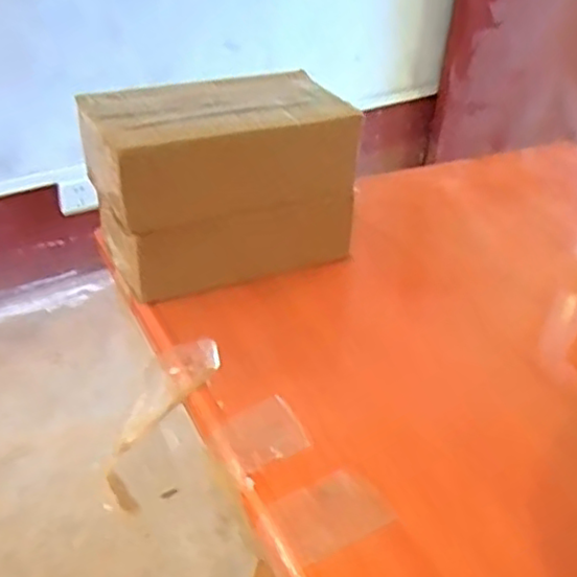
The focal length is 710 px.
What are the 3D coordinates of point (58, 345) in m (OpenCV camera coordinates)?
(-0.519, 0.131, 1.623)

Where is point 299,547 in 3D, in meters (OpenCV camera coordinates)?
(0.007, 0.158, 0.425)

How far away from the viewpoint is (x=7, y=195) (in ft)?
5.367

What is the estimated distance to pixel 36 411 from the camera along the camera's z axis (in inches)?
57.03

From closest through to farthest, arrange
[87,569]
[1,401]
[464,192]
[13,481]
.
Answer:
[464,192], [87,569], [13,481], [1,401]

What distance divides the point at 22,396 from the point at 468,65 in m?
1.430

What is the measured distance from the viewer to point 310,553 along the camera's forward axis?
42.1 cm

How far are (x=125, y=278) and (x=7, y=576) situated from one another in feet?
2.474

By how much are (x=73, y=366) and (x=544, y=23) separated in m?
1.509

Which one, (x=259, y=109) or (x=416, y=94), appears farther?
(x=416, y=94)

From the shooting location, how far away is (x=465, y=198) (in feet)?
2.544

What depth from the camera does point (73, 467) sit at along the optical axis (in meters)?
1.322

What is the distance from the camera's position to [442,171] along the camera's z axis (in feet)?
2.745

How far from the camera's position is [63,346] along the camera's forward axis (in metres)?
1.619

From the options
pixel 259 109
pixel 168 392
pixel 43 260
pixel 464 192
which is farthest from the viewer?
pixel 43 260

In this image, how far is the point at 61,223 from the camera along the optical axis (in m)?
1.767

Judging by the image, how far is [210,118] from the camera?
57.7cm

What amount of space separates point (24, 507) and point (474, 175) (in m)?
0.962

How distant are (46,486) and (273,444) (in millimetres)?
953

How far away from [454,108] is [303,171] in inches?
66.12

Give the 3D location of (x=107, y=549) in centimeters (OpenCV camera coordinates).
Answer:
(-30.9, 44.6, 119.6)

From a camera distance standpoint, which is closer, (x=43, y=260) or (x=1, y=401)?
(x=1, y=401)
